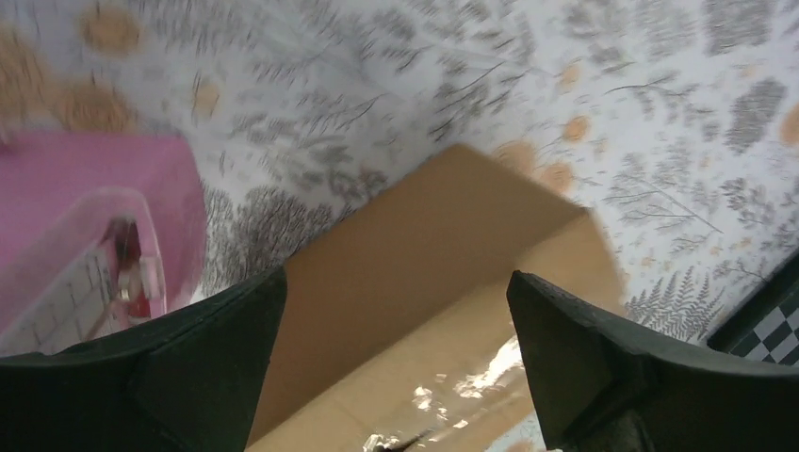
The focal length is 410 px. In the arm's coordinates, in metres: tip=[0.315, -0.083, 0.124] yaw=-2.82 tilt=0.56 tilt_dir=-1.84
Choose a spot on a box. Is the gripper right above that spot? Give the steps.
Box: pixel (395, 333)
Where the gripper would land: (336, 189)
Gap right in the image ≈ 0.000 m
Gap up in the image ≈ -0.022 m
Image right, in the arm's axes = (cos(yaw), sin(yaw)) = (cos(-2.82), sin(-2.82)) = (-0.949, -0.316)
Image up, in the arm's axes = (-sin(yaw), cos(yaw)) = (0.316, -0.949)
Move = gap right · image right + gap up · image up = 0.000 · (-0.949, -0.316) + (-0.022) · (0.316, -0.949) = (-0.007, 0.021) m
New position = tip + move = (0.315, -0.083) + (-0.007, 0.021) = (0.308, -0.062) m
Distance to move = √((-0.007)² + 0.021²) = 0.022 m
Lined up (within 0.02 m)? 0.022 ≥ 0.02, so no
